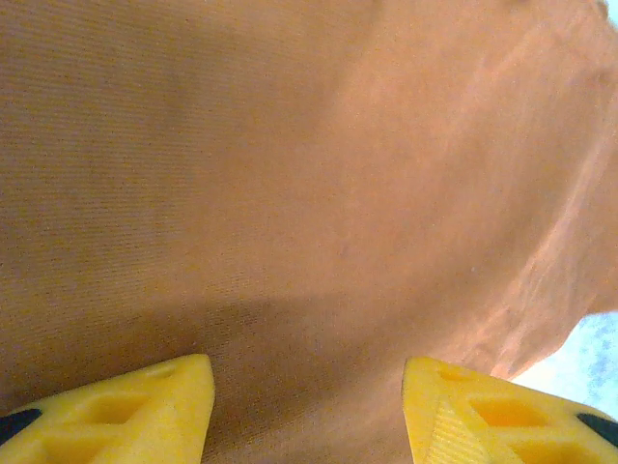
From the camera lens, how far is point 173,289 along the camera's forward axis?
0.286 ft

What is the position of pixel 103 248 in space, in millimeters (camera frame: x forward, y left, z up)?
(77, 40, -3)

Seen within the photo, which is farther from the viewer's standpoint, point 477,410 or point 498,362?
point 498,362

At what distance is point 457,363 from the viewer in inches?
7.10

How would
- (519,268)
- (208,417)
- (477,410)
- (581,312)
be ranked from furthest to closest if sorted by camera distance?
(581,312)
(519,268)
(208,417)
(477,410)

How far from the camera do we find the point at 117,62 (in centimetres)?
7.2

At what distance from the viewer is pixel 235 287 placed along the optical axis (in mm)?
97

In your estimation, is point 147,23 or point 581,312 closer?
point 147,23

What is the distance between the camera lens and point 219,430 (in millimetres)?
102

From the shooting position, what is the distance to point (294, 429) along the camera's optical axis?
0.393 feet

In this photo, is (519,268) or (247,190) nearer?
(247,190)

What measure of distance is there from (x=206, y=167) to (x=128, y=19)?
32mm

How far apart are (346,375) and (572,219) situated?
0.21 meters

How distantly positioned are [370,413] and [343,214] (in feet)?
0.26

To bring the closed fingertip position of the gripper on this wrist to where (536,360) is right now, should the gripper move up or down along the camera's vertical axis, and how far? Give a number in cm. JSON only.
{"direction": "down", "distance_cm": 4.8}

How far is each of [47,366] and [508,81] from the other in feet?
0.63

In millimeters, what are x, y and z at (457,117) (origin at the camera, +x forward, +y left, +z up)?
(146, -60, 46)

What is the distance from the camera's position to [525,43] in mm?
170

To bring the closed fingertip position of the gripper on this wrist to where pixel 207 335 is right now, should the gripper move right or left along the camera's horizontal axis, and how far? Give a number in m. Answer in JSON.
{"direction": "left", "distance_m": 0.025}

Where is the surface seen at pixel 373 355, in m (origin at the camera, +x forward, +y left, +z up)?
(0.139, -0.026, -0.044)

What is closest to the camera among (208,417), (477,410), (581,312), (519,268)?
(477,410)

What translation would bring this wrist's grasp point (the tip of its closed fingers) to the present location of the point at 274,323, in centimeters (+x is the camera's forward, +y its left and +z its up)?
(1.4, 0.9, 0.9)

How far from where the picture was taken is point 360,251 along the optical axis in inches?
4.90

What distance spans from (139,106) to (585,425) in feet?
0.32

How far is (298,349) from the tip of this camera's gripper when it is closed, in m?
0.02

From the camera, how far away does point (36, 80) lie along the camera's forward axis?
65 mm

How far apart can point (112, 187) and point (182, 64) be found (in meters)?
0.03
